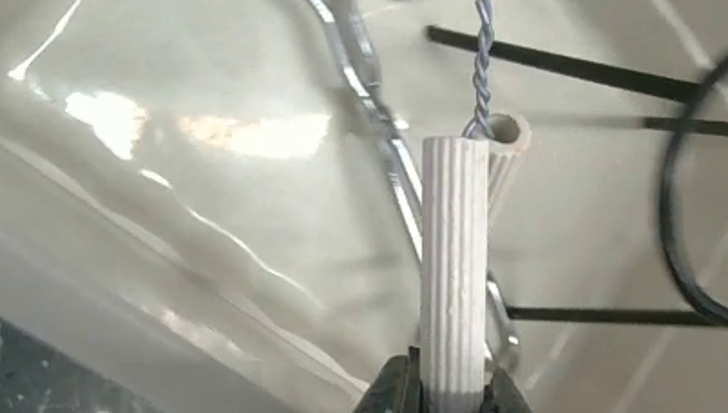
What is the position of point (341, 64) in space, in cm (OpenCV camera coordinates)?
(-0.7, -4.9, 28.4)

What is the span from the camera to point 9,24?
23.6cm

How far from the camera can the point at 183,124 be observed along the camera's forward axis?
0.868 feet

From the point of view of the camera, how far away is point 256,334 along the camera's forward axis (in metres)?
0.278

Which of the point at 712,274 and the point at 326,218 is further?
the point at 712,274

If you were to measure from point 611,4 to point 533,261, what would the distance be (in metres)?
0.107

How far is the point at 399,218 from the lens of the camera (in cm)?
29.9

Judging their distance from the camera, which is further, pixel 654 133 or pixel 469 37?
pixel 654 133

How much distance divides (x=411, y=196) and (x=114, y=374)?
18.3cm

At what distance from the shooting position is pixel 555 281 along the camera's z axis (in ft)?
1.086

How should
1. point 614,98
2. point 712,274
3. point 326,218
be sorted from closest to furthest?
point 326,218 → point 712,274 → point 614,98

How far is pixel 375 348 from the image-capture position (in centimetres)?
29.9

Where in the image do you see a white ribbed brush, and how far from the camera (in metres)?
(457, 256), 0.122 metres

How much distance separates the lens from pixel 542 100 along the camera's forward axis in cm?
31.9

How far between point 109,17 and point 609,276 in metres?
0.222

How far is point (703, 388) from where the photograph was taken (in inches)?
11.03

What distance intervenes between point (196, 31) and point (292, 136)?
0.045 meters

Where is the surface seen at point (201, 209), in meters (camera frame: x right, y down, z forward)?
(-0.053, 0.001, 0.270)
